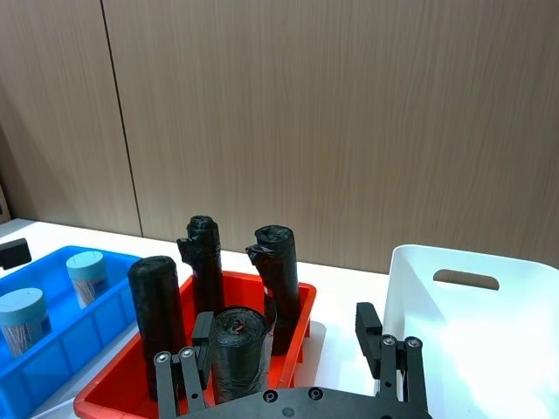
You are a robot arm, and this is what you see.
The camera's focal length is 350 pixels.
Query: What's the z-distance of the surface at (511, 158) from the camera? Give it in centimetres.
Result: The camera is 49.2 centimetres from the surface at (511, 158).
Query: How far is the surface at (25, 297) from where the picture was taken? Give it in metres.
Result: It's 0.412 metres away.
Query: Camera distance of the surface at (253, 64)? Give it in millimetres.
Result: Its depth is about 557 millimetres.
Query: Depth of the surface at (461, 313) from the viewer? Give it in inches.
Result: 18.5 inches, roughly.
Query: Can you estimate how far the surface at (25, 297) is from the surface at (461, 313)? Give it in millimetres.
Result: Around 562 millimetres.
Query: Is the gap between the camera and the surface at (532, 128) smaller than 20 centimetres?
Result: Nope.
